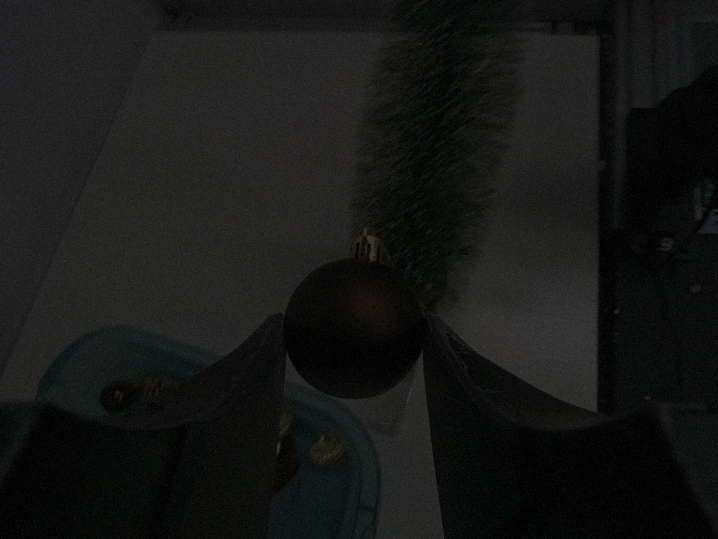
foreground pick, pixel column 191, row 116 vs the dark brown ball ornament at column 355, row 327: the dark brown ball ornament at column 355, row 327
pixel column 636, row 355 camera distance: 44.9 cm
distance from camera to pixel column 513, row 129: 56.9 cm
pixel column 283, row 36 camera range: 68.8 cm
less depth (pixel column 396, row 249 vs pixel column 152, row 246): pixel column 396, row 249
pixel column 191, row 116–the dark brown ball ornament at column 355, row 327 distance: 63.7 cm
